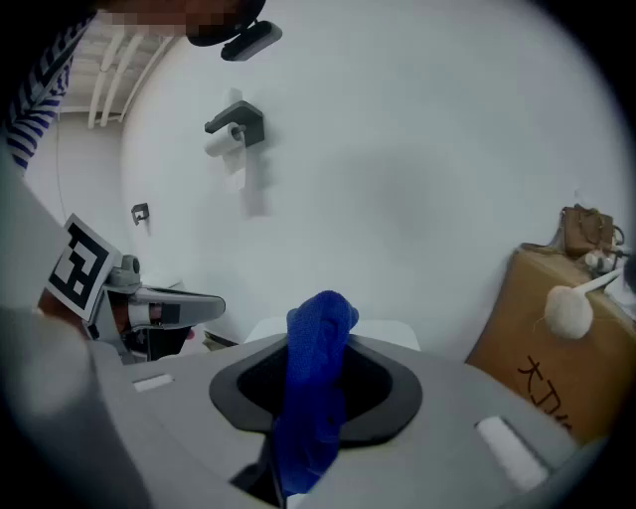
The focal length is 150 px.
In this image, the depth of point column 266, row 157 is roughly 40.0 cm.
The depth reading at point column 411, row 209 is 33.5 cm.
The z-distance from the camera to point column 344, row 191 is 37.2 cm.
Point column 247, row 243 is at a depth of 52.1 cm.
